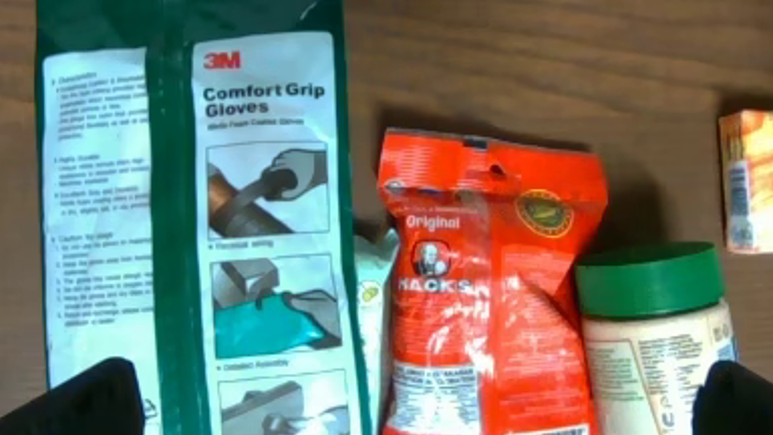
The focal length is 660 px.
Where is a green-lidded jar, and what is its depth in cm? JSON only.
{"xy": [649, 347], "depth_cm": 27.9}
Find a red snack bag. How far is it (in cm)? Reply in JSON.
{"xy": [482, 305], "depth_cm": 29.2}
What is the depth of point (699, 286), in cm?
28.5
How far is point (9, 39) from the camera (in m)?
0.292
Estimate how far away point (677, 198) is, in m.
0.356
